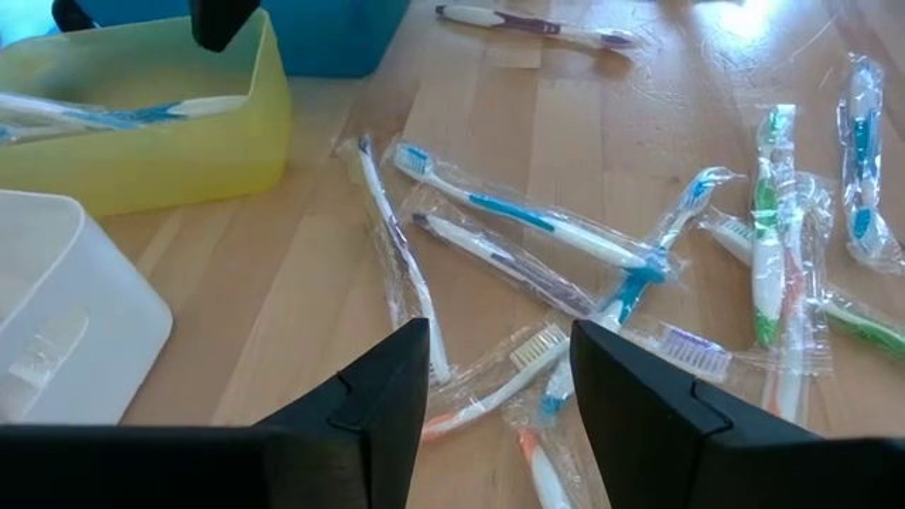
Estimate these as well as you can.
**Question:** Quick one: lateral offset from the jaws to the yellow bin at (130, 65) in cm? Round it. Don't use digits.
**Answer:** Twenty-five centimetres to the left

**Question:** how far forward must the claw go to be level with the yellow bin
(Unit: cm) Round it. Don't use digits.
**Answer:** Twenty-seven centimetres

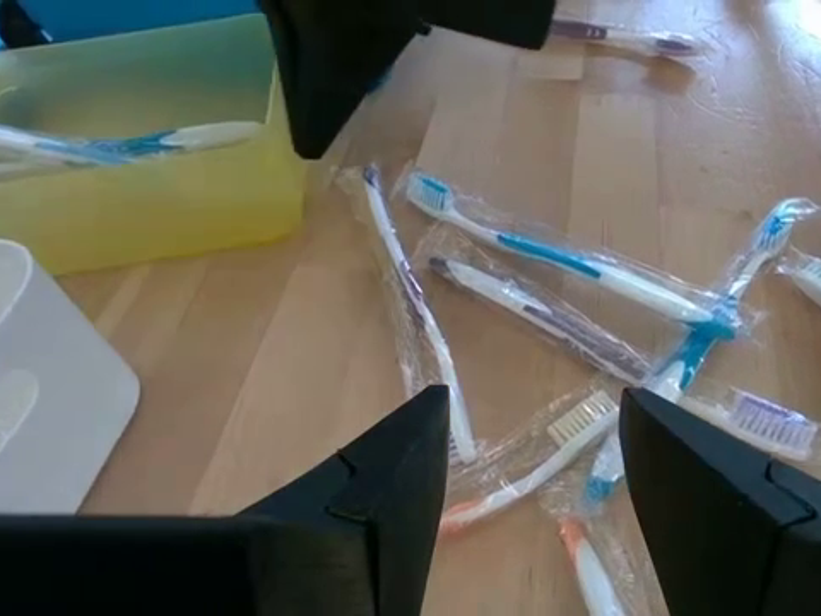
**Question:** Quick one: lateral offset from the jaws to the yellow bin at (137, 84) in cm? Round it. Don't use digits.
**Answer:** Twenty-two centimetres to the left

**Question:** how far forward must the claw go to be level with the yellow bin
(Unit: cm) Round it. Don't use digits.
**Answer:** Twenty-six centimetres

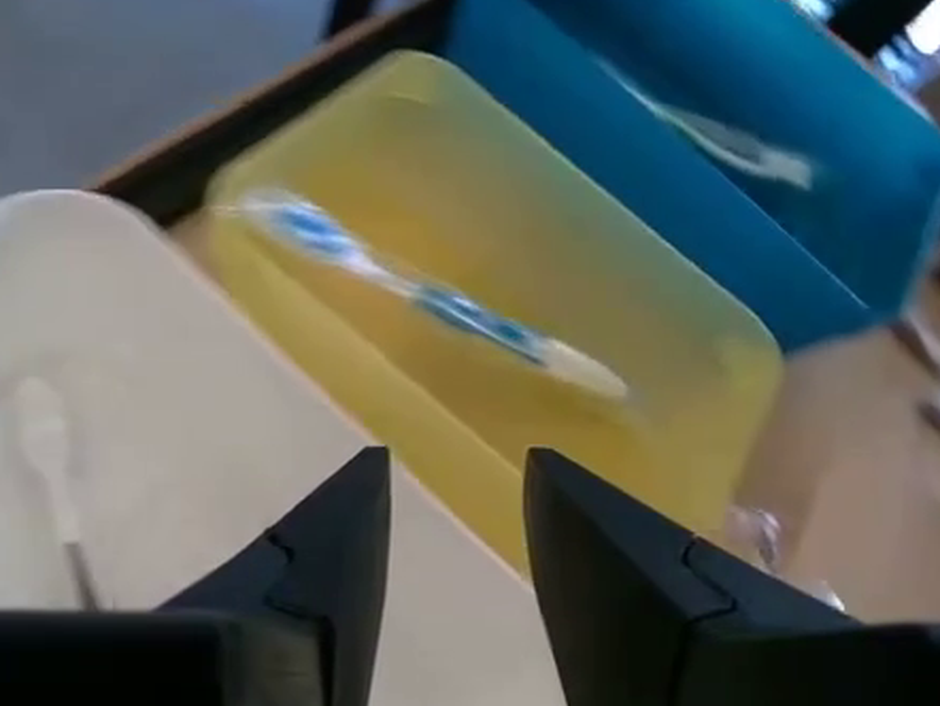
**Question:** Quick one: lateral offset from the jaws to the toothbrush at (296, 224) in cm? Round it. Don't use digits.
**Answer:** Four centimetres to the left

**Question:** how far forward must the claw go to be level with the toothbrush at (296, 224)
(Unit: cm) Round it. Don't use digits.
**Answer:** Eleven centimetres

